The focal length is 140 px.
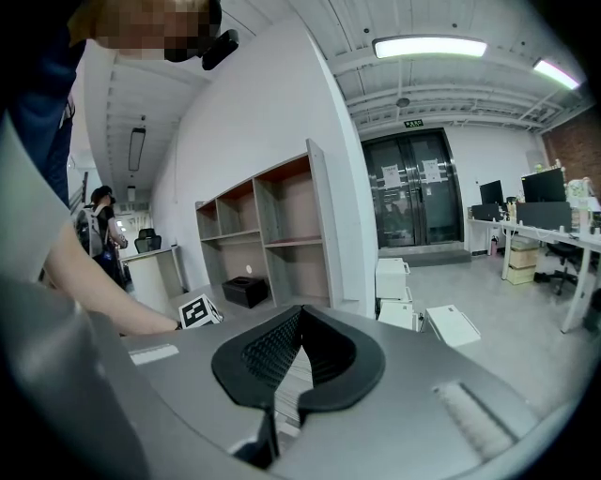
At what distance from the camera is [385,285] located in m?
1.10

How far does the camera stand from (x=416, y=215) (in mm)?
2472

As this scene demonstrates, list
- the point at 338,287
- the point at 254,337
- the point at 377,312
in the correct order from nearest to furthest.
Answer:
the point at 254,337
the point at 338,287
the point at 377,312

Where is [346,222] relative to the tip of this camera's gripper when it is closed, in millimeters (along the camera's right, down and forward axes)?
(161, -101, 391)

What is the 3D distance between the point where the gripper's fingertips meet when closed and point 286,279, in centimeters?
55.3

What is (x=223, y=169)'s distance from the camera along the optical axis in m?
0.81

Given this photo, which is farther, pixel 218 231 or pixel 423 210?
pixel 423 210

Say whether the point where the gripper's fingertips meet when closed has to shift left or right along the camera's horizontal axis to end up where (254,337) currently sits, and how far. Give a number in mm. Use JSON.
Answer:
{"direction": "left", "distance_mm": 19}

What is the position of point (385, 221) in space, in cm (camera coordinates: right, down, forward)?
(177.8, -30.8, 281.6)

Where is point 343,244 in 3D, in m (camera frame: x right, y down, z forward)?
(0.147, 0.031, 0.512)

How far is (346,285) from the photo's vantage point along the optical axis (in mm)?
524

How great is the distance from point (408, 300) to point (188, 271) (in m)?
2.37

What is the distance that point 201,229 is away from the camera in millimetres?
837

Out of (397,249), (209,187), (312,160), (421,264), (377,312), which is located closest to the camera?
(312,160)

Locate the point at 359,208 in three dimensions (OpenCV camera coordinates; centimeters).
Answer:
(19.7, -9.7, 47.8)

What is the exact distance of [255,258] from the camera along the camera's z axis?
755mm

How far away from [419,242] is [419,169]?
5.043 ft

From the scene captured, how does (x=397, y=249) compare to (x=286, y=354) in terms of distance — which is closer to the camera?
(x=286, y=354)

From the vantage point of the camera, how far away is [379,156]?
265.1cm

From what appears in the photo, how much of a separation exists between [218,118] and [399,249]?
346.8 centimetres

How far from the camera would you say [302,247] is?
0.60 m

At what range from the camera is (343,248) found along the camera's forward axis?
514 millimetres

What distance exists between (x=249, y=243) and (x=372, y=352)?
2.577 ft

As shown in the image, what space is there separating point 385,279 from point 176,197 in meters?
2.47

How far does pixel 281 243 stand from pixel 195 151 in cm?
134.7

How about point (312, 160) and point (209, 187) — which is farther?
point (209, 187)

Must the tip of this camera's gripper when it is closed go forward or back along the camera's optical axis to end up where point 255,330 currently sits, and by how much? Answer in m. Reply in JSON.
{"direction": "back", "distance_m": 0.036}
